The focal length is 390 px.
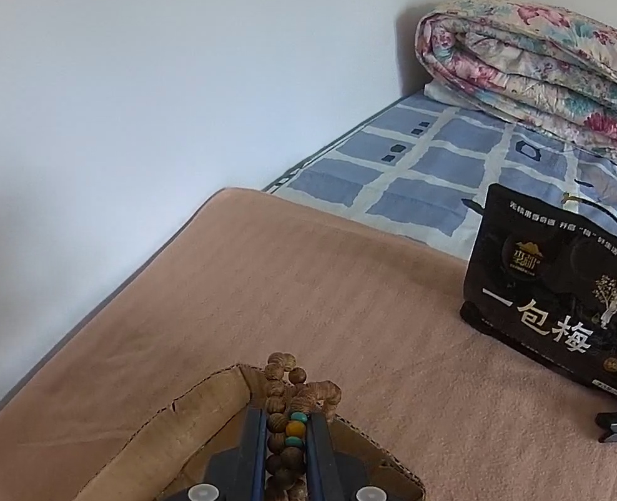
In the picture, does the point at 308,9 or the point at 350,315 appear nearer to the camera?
the point at 350,315

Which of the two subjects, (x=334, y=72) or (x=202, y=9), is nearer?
(x=202, y=9)

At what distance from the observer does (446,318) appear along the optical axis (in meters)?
0.357

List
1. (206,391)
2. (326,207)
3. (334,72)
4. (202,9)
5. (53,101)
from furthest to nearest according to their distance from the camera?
(334,72)
(326,207)
(202,9)
(53,101)
(206,391)

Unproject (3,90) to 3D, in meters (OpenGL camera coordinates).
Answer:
(-0.271, 0.166, -0.250)

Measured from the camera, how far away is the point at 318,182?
594 millimetres

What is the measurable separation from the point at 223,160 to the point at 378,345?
334 mm

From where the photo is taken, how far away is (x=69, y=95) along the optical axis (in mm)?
311

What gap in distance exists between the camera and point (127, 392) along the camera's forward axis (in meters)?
0.307

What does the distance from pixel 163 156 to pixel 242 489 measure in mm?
431

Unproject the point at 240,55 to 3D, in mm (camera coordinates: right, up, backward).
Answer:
(-87, 275, -482)

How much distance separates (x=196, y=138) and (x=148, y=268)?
0.177m

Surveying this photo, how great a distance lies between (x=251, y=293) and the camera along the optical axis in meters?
0.395

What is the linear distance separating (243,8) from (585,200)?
0.622m

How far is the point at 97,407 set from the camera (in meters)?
0.294

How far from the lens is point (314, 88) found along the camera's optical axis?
0.641 meters

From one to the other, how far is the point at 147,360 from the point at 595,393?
440mm

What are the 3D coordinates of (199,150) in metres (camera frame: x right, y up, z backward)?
(-0.139, 0.135, -0.481)

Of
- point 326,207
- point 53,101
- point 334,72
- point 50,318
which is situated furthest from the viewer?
point 334,72

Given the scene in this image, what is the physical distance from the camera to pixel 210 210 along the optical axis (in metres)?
0.496

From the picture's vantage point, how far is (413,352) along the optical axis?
1.082 ft

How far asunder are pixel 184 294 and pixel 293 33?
0.443 metres
